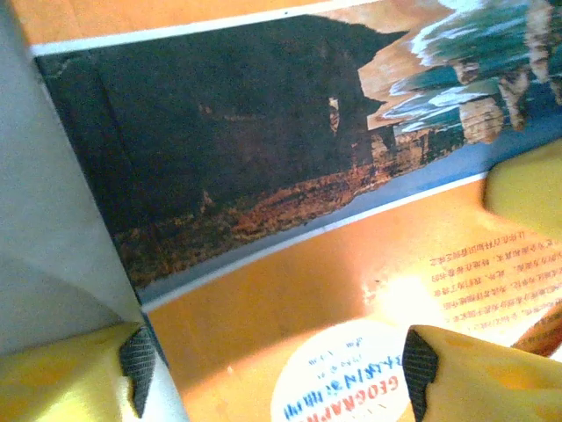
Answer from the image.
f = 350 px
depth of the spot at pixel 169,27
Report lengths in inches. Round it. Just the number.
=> 3
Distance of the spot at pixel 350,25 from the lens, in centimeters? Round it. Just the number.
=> 9
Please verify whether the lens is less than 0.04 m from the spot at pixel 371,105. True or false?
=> false
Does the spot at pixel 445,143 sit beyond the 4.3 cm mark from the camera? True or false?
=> true
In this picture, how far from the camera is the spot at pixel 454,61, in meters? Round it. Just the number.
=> 0.10
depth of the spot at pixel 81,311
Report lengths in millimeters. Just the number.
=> 82
